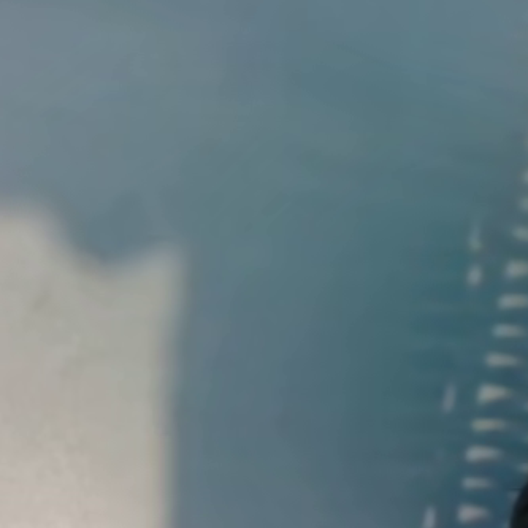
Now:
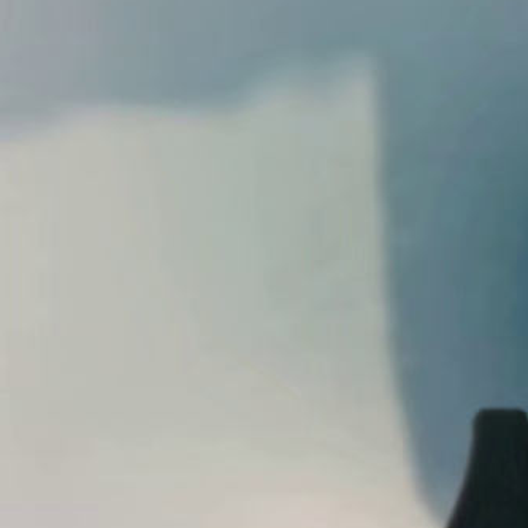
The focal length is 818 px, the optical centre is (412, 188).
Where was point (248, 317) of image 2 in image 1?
[100, 395]
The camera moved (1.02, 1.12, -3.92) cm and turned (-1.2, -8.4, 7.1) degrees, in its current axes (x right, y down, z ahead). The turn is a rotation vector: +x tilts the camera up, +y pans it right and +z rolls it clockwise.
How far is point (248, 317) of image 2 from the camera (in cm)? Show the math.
In image 1: (100, 395)
Lens distortion: small
Without the rotation = (100, 395) rotated by (1.2, 8.4, -7.1) degrees = (257, 397)
Disparity in y = 397 − 317 = 80 px
Pixels from centre = 397 − 188 = 209 px
Depth = (focal length × move down − pixels from centre × move ahead) ÷ disparity = (818 × 1.12 − 209 × (-3.92)) ÷ 80 = (916.16 − (-819.28)) ÷ 80 = 1735.44 ÷ 80 = 21.7 cm
